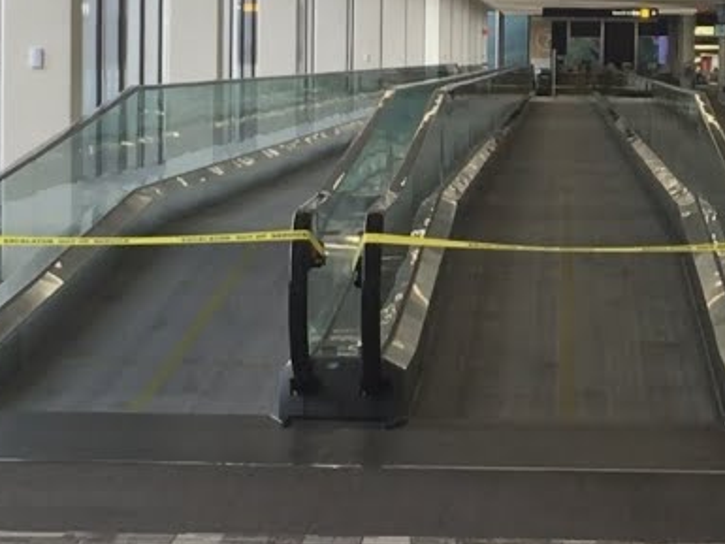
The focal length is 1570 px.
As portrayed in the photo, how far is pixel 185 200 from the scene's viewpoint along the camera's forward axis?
14.3 m

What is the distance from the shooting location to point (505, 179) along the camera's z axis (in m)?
18.2

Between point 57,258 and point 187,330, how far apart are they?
43.0 inches

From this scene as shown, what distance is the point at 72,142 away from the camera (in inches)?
434

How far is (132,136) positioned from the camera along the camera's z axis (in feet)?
41.7

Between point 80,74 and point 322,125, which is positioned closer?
point 80,74

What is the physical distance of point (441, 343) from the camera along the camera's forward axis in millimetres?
10196

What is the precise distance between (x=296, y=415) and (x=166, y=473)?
1.26 m

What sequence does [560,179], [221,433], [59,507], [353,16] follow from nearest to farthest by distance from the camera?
[59,507], [221,433], [560,179], [353,16]

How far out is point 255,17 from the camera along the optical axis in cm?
2845

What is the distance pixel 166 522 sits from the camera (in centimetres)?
658

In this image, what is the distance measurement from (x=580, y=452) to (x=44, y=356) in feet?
12.3

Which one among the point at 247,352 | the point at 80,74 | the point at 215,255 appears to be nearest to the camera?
the point at 247,352

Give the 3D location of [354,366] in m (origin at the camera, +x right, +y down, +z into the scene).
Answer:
(-0.04, 0.52, 8.65)

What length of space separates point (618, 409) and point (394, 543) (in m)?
3.00

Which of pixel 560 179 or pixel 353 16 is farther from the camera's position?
pixel 353 16

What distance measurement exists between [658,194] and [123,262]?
6118 mm

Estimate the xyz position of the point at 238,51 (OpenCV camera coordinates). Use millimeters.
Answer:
(-2199, -3902, 27894)

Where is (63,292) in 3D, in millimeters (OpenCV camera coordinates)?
(-2017, 140, 10657)

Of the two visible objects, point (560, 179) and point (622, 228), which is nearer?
point (622, 228)

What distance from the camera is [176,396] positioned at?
9241 mm

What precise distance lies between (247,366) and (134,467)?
231 centimetres

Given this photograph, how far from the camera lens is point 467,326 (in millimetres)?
10557
